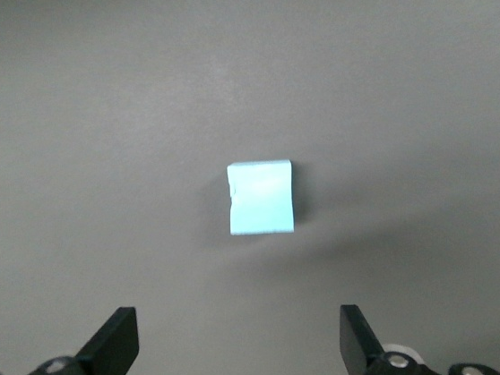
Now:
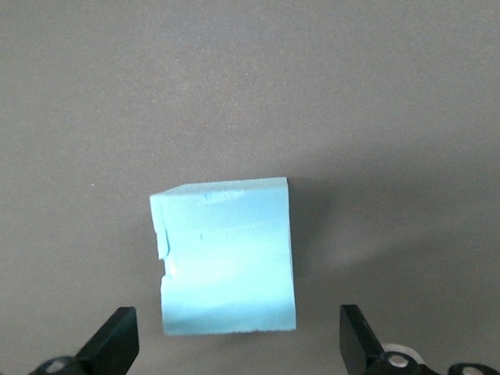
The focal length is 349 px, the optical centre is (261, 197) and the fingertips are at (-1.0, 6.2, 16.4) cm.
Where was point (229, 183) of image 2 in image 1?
[261, 161]
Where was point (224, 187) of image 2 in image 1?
[260, 163]
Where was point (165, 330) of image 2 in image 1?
[233, 232]
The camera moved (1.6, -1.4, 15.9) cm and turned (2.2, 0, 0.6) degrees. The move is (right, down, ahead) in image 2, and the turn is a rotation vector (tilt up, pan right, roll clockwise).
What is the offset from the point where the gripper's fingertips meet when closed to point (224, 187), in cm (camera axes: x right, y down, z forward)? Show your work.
In image 1: (260, 163)
Lens distortion: small
Corrected for the turn = (260, 163) rotated by (-2.2, 0, -0.6) degrees = (260, 176)
Disparity in x = 260 - 224 = 36 px
Pixels from centre = 260 - 261 = -1 px
Depth = (focal length * move right - pixels from centre * move ahead) / disparity = (349 * 1.6 - (-1) * 15.9) / 36 = (558.4 - (-15.9)) / 36 = 574.3 / 36 = 16.0 cm
Right of the camera = (x - centre x) * depth / focal length = (224 - 261) * 16.0 / 349 = -1.7 cm
Down from the camera = (y - centre y) * depth / focal length = (187 - 197) * 16.0 / 349 = -0.5 cm
From the fingertips = (right, down, depth) - fingertips = (-1.7, -0.5, 16.0) - (-1.0, 6.2, 16.4) = (-0.7, -6.7, -0.4) cm
Between the fingers? no
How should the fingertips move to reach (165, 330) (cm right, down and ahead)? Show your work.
In image 1: (233, 232)
Lens distortion: small
Corrected for the turn = (233, 232) rotated by (-2.2, 0, -0.6) degrees = (233, 246)
Disparity in y = 246 - 330 = -84 px
Pixels from centre = 246 - 197 = 49 px
Depth = (focal length * move down - pixels from centre * move ahead) / disparity = (349 * (-1.4) - 49 * 15.9) / (-84) = (-488.6 - 779.1) / (-84) = -1267.7 / (-84) = 15.1 cm
Right of the camera = (x - centre x) * depth / focal length = (165 - 261) * 15.1 / 349 = -4.2 cm
Down from the camera = (y - centre y) * depth / focal length = (330 - 197) * 15.1 / 349 = 5.8 cm
From the fingertips = (right, down, depth) - fingertips = (-4.2, 5.8, 15.1) - (-1.0, 6.2, 16.4) = (-3.2, -0.4, -1.3) cm
Between the fingers? maybe
